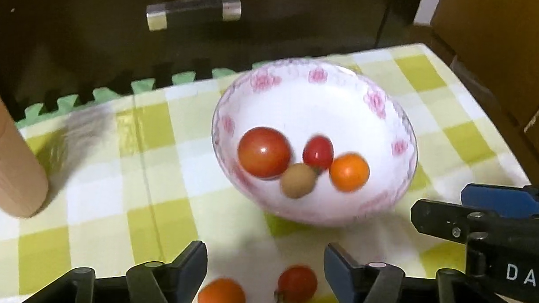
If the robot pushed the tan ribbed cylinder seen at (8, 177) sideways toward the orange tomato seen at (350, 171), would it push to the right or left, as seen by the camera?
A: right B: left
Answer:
A: right
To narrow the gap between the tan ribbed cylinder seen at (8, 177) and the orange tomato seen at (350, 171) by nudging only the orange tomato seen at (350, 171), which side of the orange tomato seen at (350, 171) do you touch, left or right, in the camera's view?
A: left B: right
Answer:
B: right
